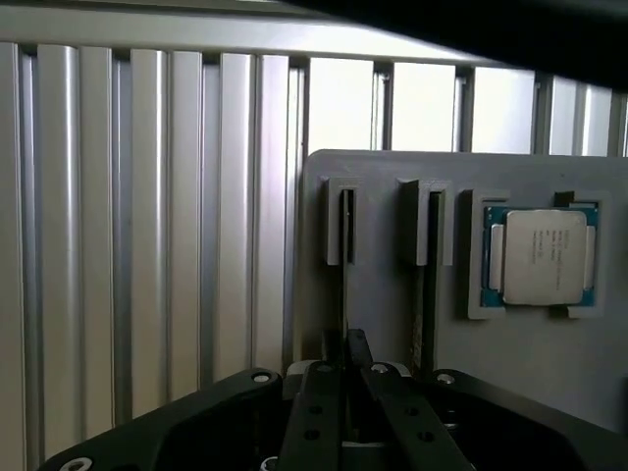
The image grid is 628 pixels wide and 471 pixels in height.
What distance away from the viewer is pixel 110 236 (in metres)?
0.177

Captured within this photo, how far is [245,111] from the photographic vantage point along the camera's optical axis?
17.9cm

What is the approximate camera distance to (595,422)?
191 millimetres

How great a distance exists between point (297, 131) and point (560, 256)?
0.431ft

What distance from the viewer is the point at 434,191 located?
0.158 meters

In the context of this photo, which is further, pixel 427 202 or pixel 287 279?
pixel 287 279

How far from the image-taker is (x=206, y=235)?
0.596 feet

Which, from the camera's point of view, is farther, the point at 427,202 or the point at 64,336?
the point at 64,336

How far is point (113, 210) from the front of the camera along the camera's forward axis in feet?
0.582

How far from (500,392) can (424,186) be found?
0.085 metres

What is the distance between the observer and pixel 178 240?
180 millimetres

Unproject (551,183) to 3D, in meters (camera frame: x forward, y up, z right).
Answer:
(0.183, 0.027, 0.114)

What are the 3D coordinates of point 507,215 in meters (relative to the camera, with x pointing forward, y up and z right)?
(0.168, 0.011, 0.085)

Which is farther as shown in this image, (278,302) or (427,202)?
(278,302)

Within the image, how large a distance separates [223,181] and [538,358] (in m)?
0.174

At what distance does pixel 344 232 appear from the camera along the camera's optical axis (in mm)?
153

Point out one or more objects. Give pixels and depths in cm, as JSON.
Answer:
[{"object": "slatted tabletop", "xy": [147, 246], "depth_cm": 17.9}, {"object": "CPU", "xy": [544, 258], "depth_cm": 16.9}, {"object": "ram", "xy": [345, 280], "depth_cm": 16.5}, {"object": "grey holder", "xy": [392, 167], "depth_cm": 17.8}]

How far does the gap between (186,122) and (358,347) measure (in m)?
0.125
